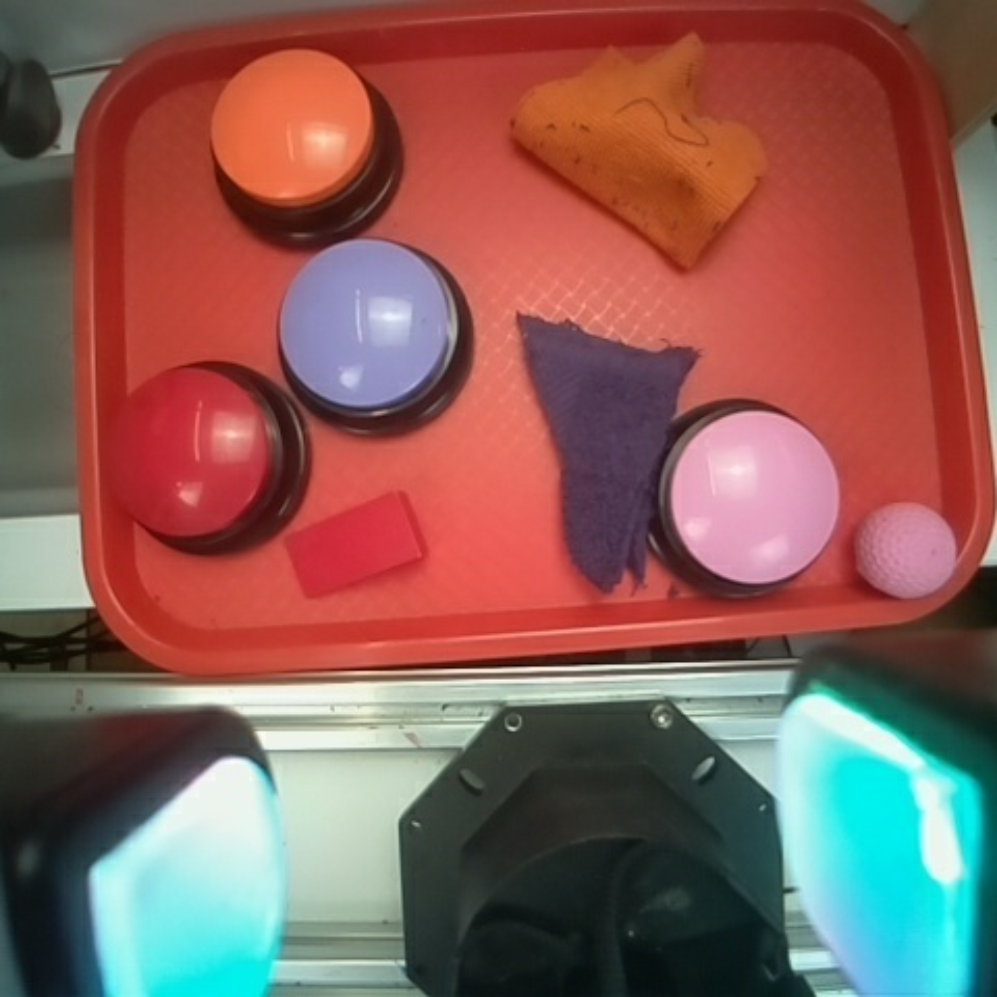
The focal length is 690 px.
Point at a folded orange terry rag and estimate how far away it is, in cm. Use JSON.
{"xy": [647, 142], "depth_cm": 27.8}
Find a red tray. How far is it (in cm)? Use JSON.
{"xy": [877, 252], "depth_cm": 32.5}
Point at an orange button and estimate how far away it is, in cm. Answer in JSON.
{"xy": [298, 129], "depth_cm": 28.6}
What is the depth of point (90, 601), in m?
0.319
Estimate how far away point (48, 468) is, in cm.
32.0
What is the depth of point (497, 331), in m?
0.319
